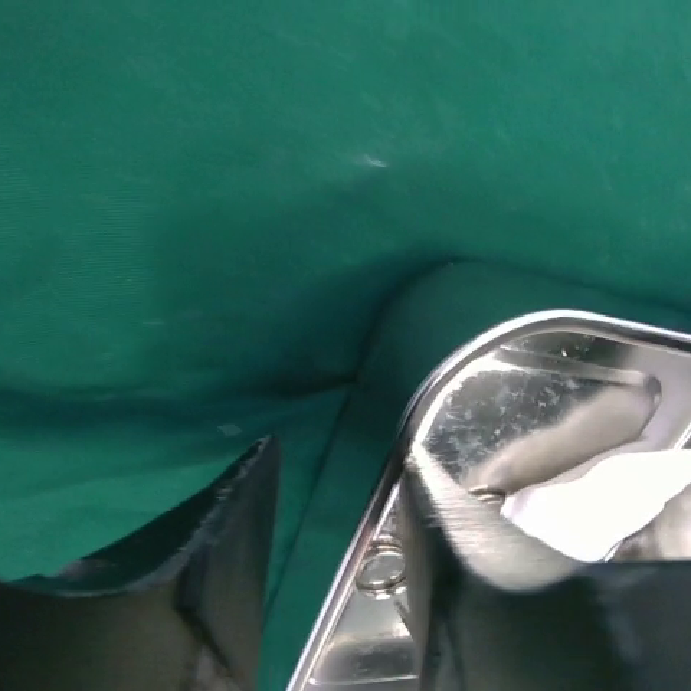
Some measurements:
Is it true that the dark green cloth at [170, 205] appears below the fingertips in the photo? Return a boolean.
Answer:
False.
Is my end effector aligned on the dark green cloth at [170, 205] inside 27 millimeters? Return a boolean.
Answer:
False
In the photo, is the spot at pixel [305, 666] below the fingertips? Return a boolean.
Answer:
True.
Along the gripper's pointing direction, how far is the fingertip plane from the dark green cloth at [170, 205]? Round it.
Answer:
Roughly 3 centimeters.
